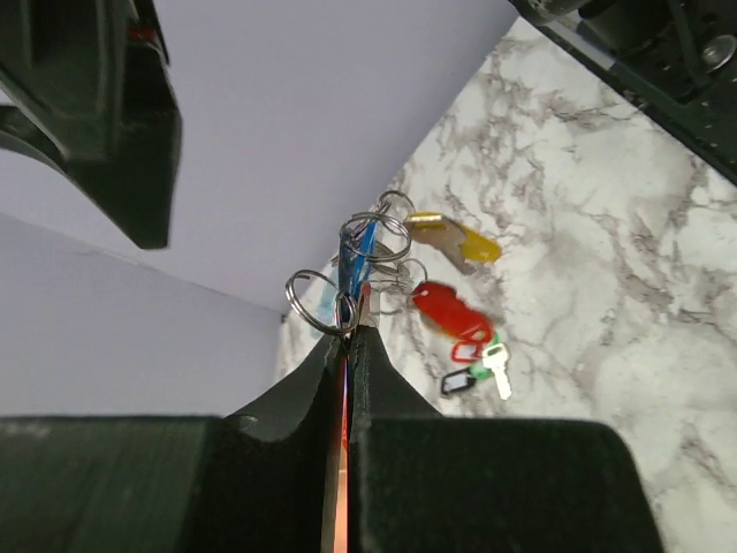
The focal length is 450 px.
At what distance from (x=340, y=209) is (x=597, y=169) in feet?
1.723

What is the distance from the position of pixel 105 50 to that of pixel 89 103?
0.018 meters

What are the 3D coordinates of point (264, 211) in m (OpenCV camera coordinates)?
(-0.203, -0.133, 0.845)

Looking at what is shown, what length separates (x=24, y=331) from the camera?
69.3 cm

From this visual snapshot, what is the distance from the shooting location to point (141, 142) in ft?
0.683

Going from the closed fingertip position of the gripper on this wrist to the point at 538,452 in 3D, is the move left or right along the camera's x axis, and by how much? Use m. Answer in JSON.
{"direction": "right", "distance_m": 0.019}

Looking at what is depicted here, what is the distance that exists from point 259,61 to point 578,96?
454 mm

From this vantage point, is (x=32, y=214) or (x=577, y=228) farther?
(x=32, y=214)

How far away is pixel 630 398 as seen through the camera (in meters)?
0.300

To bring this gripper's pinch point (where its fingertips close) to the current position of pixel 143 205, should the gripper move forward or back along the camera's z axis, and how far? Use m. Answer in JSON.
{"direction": "forward", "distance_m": 0.050}

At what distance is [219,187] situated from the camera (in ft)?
2.626

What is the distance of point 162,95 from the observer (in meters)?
0.210

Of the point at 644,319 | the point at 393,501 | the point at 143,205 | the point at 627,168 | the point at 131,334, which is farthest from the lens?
the point at 131,334

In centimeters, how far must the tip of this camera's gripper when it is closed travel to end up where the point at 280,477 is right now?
10.1

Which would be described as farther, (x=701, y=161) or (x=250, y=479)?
(x=701, y=161)

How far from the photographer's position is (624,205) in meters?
0.360

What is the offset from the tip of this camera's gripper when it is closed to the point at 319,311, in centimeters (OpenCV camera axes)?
(-8.8, 3.3, 66.2)

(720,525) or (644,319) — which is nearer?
(720,525)

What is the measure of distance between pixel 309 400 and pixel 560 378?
316mm

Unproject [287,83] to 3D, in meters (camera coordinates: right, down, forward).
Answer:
(-0.131, -0.306, 0.690)

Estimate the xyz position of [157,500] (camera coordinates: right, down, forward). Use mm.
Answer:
(-14, 15, 30)

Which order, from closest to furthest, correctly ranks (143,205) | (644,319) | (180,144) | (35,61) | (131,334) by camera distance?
(35,61)
(143,205)
(180,144)
(644,319)
(131,334)

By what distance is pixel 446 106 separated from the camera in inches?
28.87

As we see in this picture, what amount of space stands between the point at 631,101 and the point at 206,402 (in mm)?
753

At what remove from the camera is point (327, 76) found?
688 millimetres

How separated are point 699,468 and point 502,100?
1.529 feet

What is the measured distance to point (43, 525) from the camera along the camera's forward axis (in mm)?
29
